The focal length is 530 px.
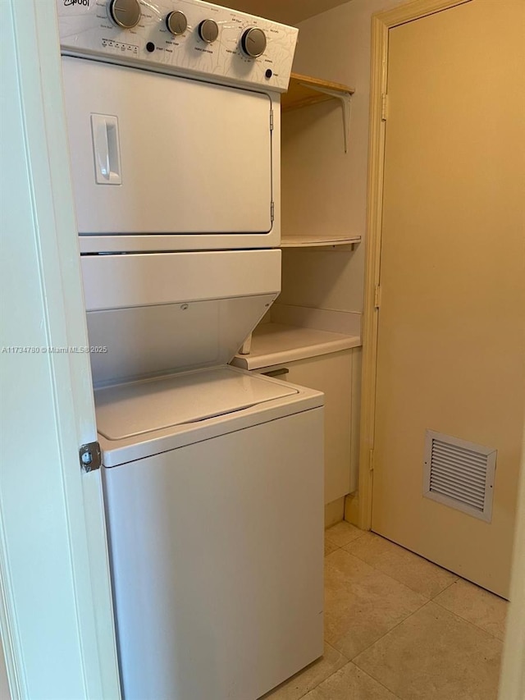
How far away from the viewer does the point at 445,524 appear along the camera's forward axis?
2160mm

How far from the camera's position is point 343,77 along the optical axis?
87.8 inches

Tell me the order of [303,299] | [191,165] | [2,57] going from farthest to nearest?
[303,299], [191,165], [2,57]

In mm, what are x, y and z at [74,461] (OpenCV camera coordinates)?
(-327, 194, 911)

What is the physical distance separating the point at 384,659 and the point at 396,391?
1.01m

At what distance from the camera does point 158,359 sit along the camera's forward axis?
1.71 m

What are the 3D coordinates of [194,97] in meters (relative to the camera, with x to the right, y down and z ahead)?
(-0.18, -0.67, 1.39)

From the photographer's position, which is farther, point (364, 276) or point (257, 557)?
point (364, 276)

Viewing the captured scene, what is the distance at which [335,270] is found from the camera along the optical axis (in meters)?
2.40

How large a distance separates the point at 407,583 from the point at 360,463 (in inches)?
21.1

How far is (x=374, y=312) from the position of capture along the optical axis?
228 centimetres

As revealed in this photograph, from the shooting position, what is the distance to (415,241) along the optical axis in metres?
2.08

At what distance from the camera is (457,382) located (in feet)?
6.66

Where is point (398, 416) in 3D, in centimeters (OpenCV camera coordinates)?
(59, 29, 226)

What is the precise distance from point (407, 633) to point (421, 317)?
3.82 feet

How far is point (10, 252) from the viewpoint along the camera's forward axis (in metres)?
0.79

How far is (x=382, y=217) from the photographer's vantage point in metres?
2.19

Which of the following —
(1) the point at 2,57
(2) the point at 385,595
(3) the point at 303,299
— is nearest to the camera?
(1) the point at 2,57

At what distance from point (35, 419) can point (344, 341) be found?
1.61m

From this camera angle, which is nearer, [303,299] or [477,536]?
[477,536]

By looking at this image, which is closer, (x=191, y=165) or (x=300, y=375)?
(x=191, y=165)

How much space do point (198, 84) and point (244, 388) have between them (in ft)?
2.89

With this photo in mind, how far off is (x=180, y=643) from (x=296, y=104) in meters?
2.17
